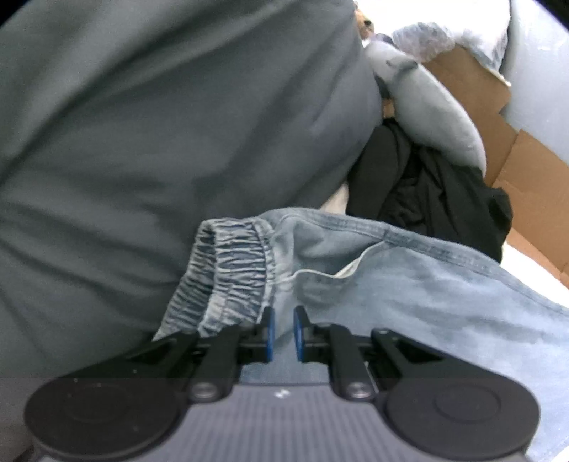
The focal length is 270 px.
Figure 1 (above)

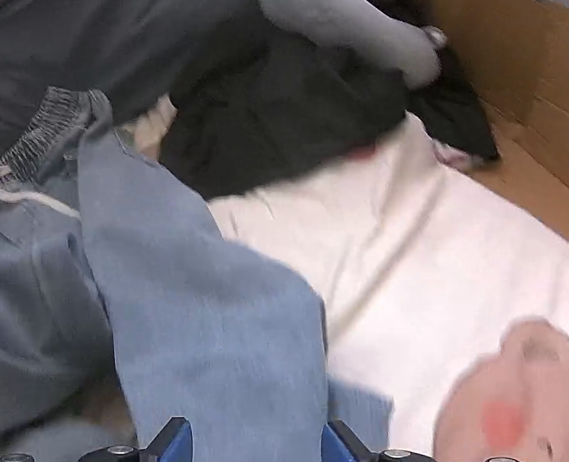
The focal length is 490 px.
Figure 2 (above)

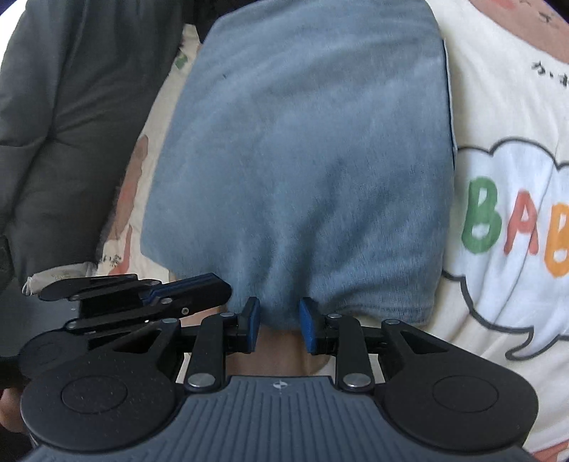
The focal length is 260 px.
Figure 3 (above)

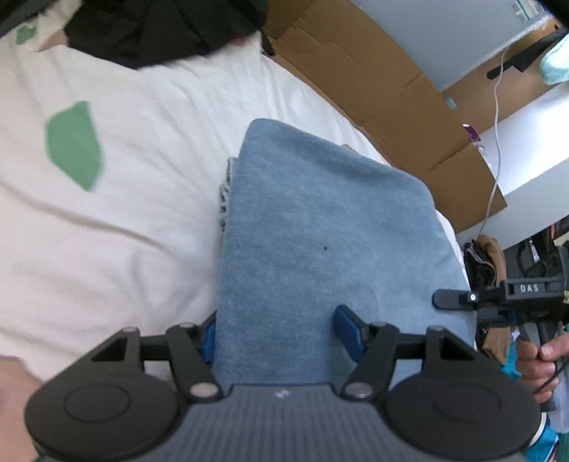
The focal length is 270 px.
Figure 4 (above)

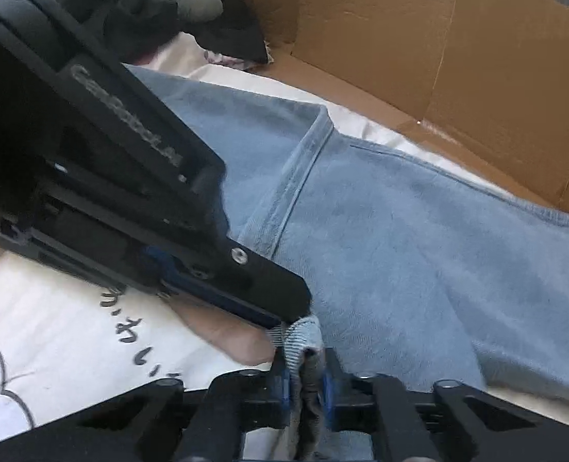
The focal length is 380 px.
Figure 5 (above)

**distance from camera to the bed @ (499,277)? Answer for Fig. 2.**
40.5 centimeters

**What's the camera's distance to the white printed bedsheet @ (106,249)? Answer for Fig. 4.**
12.9 centimeters

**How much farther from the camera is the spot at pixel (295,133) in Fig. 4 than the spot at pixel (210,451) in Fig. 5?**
12.5 centimeters

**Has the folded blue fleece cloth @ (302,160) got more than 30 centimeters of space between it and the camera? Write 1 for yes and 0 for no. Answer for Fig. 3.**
0

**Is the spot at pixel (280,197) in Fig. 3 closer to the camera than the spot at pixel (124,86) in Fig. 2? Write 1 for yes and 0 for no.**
1

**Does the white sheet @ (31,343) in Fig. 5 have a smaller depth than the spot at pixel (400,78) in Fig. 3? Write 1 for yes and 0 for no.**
0

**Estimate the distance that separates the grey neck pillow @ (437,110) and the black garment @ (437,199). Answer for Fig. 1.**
11.6 centimeters

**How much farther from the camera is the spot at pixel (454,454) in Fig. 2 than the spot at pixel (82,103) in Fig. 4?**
15.1 centimeters

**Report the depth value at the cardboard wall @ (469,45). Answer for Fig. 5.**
38.1 centimeters

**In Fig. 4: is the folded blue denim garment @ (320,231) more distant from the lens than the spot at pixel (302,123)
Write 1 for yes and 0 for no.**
0

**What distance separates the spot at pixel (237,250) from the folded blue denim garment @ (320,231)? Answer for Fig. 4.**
5.9 centimeters

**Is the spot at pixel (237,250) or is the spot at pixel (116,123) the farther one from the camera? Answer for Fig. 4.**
the spot at pixel (116,123)

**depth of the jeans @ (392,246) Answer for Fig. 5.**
26.1 centimeters

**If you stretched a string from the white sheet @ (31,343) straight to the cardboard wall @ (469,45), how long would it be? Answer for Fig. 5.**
51.4 centimeters

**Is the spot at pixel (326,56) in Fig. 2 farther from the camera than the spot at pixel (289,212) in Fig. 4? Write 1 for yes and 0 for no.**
1

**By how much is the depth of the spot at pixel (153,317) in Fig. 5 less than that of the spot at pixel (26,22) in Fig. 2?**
27.3 centimeters

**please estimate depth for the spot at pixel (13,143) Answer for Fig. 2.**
54.9 centimeters

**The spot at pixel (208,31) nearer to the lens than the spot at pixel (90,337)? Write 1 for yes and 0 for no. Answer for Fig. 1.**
1

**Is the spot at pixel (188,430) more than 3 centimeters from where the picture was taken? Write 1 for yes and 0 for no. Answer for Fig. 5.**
1

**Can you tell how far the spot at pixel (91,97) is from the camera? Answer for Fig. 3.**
33.5 centimeters

